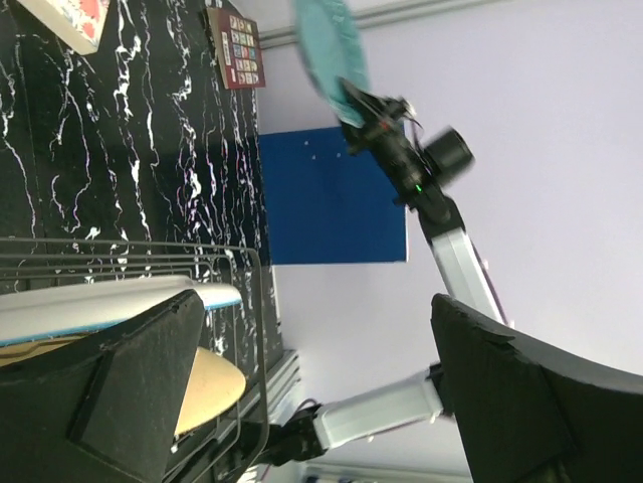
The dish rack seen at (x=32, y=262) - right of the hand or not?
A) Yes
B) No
B
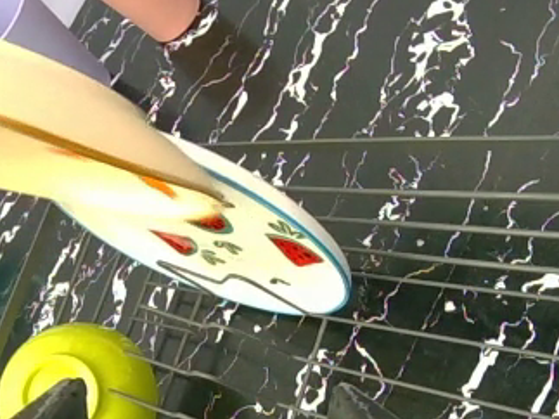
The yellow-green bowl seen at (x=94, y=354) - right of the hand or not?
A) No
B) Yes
A
